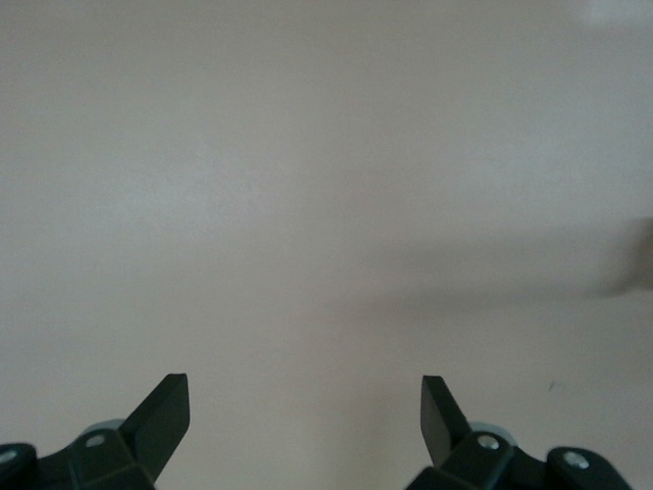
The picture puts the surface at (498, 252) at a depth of 63cm.
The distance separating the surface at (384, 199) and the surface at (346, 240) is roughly 9cm.
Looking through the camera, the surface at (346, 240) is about 62cm away.
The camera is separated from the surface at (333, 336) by 63cm.
